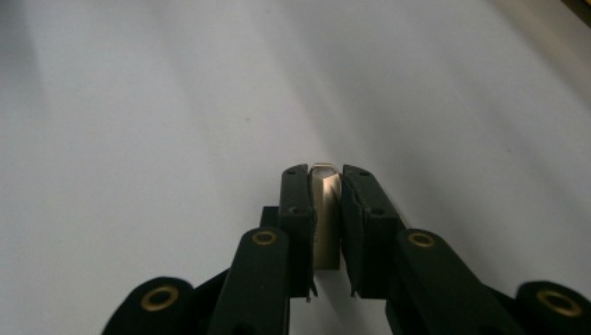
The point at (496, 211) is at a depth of 11 cm.
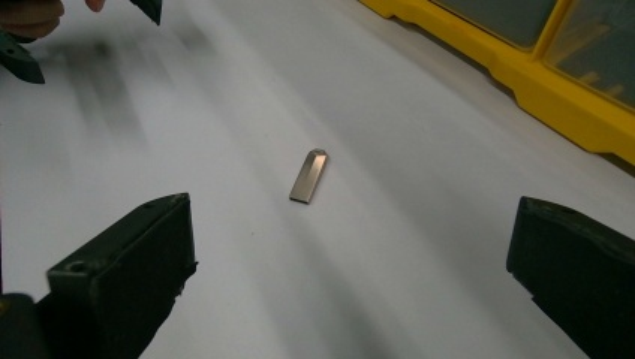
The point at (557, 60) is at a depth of 19 cm.
